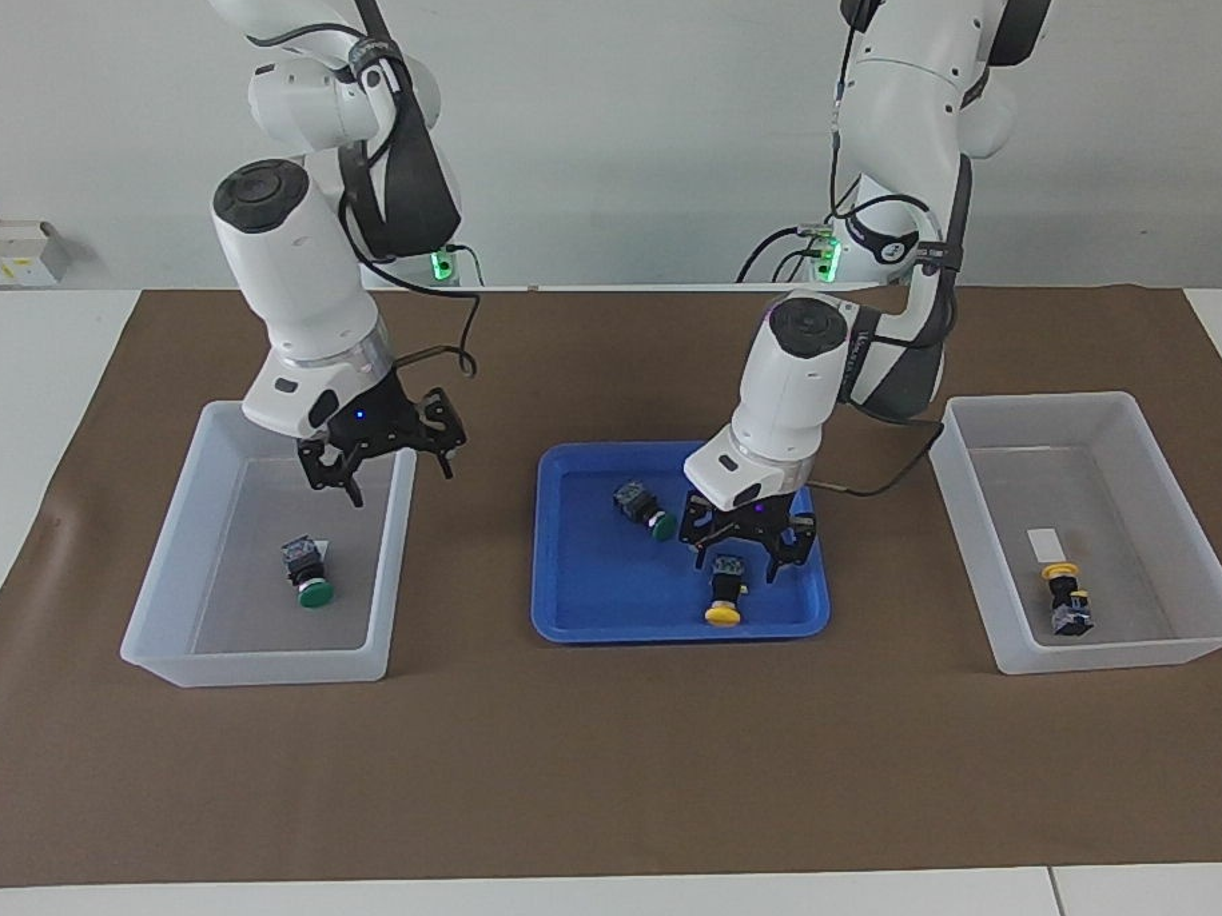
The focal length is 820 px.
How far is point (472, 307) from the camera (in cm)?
121.7
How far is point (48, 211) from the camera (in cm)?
182.6
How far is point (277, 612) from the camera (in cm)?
92.5
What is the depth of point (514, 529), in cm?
99.7
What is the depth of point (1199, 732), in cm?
87.5
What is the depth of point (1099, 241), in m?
2.04
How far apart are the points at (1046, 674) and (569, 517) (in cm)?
56.8
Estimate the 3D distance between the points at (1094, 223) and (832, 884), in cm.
181.0
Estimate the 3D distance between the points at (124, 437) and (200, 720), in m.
0.42
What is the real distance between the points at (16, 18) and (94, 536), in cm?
113.7
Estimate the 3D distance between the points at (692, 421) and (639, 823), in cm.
50.7
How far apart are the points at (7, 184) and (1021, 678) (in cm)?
213.9
